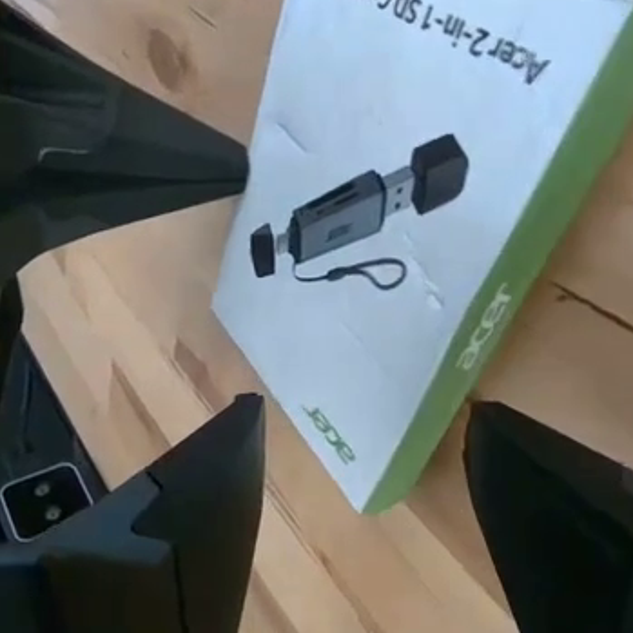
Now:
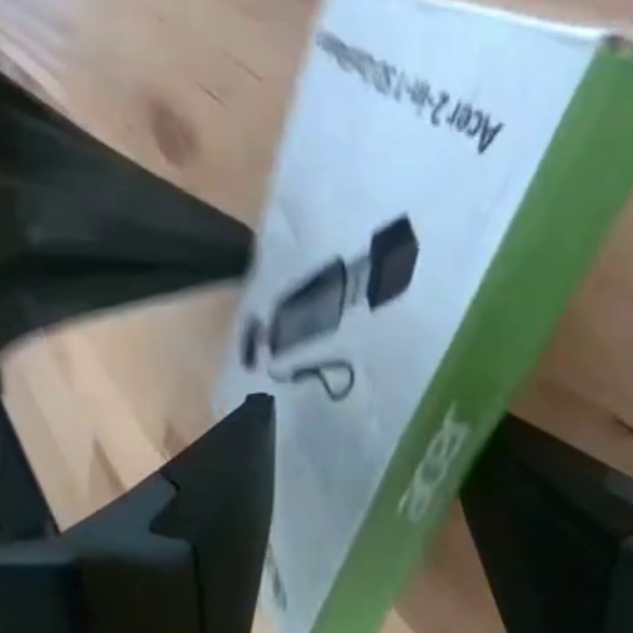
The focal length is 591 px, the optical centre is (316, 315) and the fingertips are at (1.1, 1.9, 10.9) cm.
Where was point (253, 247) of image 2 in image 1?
[248, 162]
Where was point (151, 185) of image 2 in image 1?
[151, 106]
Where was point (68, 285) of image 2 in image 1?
[79, 202]
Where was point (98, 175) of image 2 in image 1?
[99, 94]
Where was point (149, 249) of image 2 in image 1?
[156, 166]
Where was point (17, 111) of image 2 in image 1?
[14, 35]
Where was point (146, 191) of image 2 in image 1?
[146, 111]
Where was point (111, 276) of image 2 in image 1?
[122, 193]
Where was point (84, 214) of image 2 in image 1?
[89, 132]
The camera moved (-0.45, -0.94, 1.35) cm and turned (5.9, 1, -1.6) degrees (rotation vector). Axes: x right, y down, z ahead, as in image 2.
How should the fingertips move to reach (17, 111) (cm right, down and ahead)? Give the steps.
Same point in image 1: (14, 35)
Lens distortion: small, but the parallax is too slight for a reliable depth
Depth by eye: about 12.2 cm
Right of the camera: about -6.3 cm
Down from the camera: about -4.3 cm
Offset = (right, down, depth) - fingertips = (-6.3, -4.3, 12.2) - (1.1, 1.9, 10.9) = (-7.4, -6.2, 1.3) cm
Would closing now pinch that exact spot? no
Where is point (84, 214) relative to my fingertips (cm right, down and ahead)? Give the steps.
Same point in image 1: (89, 132)
Lens distortion: small, but the parallax is too slight for a reliable depth
Depth by eye: about 13.1 cm
Right of the camera = (x - centre x) * depth / focal length = (84 - 316) * 13.1 / 591 = -5.1 cm
Down from the camera = (y - centre y) * depth / focal length = (214 - 315) * 13.1 / 591 = -2.2 cm
Offset = (right, down, depth) - fingertips = (-5.1, -2.2, 13.1) - (1.1, 1.9, 10.9) = (-6.2, -4.1, 2.2) cm
Would closing now pinch that exact spot? no
